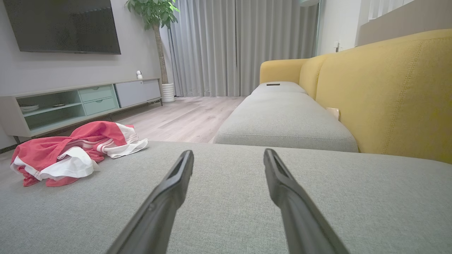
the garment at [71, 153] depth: 1.3 ft
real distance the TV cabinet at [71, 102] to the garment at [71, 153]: 6.6 ft
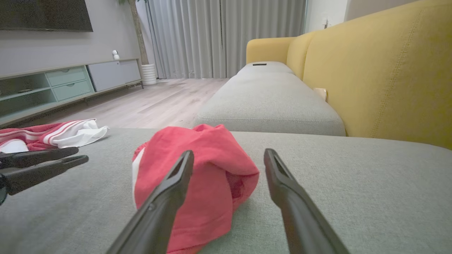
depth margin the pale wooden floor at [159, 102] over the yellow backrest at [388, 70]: 5.7 ft
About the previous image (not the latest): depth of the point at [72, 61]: 6.8 ft
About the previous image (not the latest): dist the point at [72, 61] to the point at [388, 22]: 10.1 ft
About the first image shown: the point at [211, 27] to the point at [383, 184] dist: 13.5 ft
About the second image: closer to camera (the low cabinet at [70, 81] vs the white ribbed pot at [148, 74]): the low cabinet
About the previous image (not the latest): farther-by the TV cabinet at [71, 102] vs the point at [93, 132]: 4.4 ft
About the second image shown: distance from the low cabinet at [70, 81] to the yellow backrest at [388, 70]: 8.5 ft
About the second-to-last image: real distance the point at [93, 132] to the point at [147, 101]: 8.7 ft
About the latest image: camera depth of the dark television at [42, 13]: 5.6 ft
